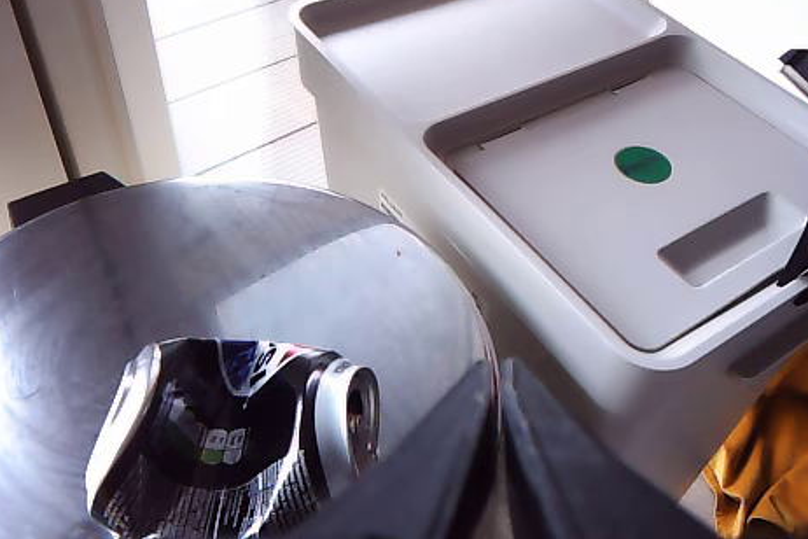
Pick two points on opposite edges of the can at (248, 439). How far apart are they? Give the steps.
Physical size ≈ 10.4 cm
Edges: (98, 439), (376, 439)
Apparent size = 376 − 98 = 278 px
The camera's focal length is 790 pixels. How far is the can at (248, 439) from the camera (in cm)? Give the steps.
Distance = focal length × physical size ÷ apparent size = 790 × 10.4 ÷ 278 = 29.6 cm
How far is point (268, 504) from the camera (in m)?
0.29
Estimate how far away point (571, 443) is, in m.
0.10
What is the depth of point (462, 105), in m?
0.53
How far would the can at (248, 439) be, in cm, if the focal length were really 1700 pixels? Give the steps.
Distance = focal length × physical size ÷ apparent size = 1700 × 10.4 ÷ 278 = 63.6 cm
